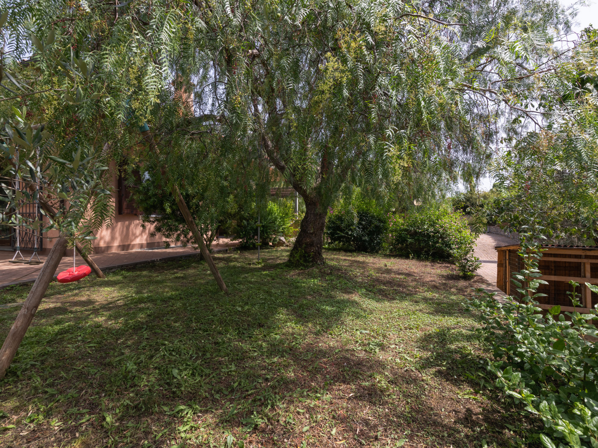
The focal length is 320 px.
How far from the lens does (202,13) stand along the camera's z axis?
352 centimetres

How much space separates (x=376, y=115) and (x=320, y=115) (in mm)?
714

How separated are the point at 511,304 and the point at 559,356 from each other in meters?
0.71

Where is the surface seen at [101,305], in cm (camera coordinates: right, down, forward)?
(-320, 131, 525)

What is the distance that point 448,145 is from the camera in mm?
5520

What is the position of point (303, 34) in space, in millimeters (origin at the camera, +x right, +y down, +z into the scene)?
(61, -2412, 4137)

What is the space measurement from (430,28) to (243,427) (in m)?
4.26

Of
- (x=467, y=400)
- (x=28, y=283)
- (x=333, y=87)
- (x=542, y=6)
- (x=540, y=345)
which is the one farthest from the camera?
(x=28, y=283)

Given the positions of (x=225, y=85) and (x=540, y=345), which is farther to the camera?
(x=225, y=85)

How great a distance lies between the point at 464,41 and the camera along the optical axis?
16.6ft

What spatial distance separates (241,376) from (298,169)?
2.37m

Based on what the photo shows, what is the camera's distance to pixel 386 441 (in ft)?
7.83

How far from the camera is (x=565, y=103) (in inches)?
140

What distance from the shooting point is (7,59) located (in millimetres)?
2406

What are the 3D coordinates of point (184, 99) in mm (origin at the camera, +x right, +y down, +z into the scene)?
(-1637, -1791, 4648)

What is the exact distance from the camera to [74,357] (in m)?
3.42

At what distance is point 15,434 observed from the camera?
93.1 inches

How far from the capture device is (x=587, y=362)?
2.05 m

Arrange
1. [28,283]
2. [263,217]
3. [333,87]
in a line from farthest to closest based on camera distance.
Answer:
[263,217] > [28,283] > [333,87]

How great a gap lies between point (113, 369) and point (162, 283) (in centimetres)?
367

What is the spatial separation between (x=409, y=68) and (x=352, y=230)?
29.5ft

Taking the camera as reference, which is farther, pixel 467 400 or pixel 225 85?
pixel 225 85
